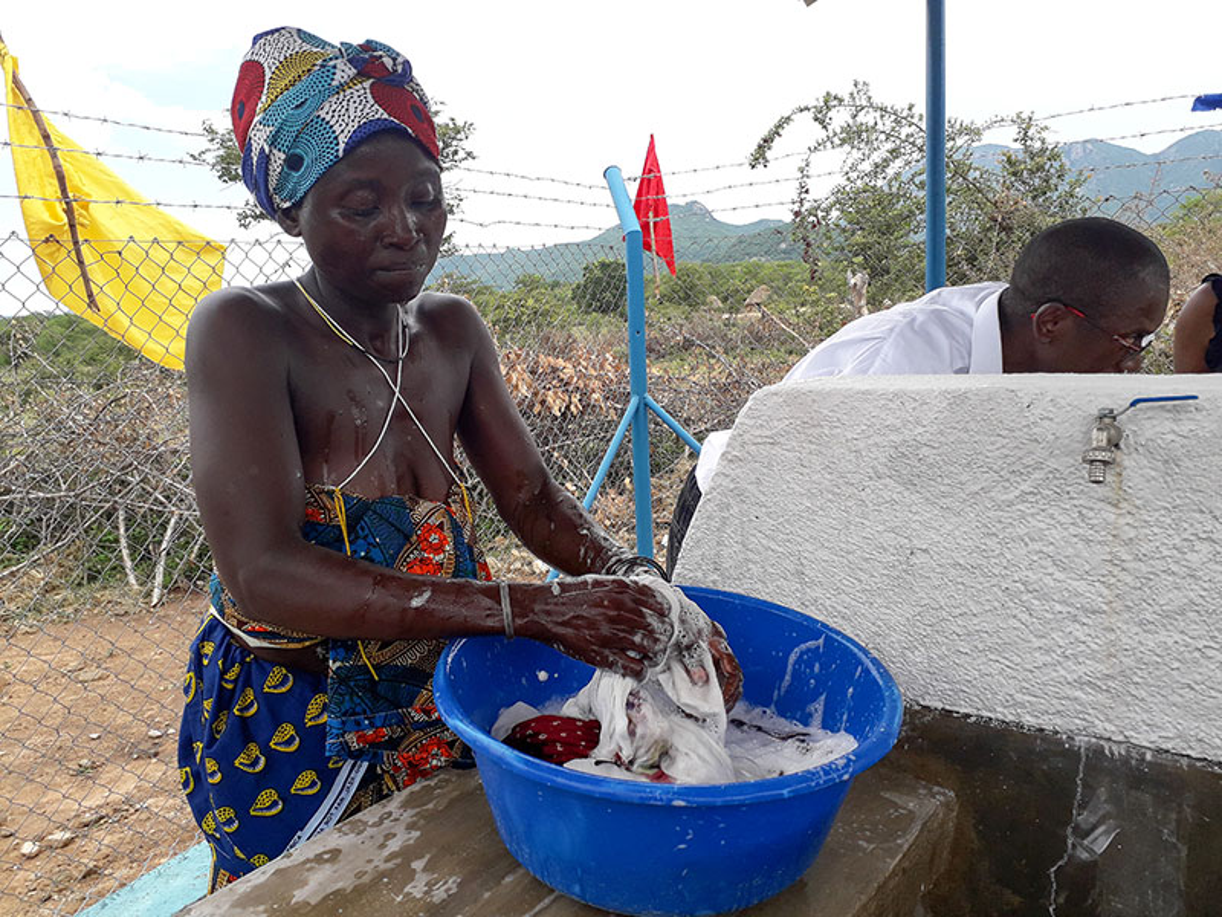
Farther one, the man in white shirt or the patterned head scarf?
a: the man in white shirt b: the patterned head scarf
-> a
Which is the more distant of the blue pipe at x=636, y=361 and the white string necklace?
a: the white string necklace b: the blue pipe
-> b
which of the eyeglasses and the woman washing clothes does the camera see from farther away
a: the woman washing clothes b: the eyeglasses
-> b
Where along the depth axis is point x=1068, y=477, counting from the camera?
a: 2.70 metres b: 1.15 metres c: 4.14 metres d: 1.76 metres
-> b
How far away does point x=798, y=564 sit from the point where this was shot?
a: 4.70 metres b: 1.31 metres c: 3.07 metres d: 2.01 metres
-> b
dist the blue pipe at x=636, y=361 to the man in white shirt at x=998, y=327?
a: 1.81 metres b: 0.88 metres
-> b
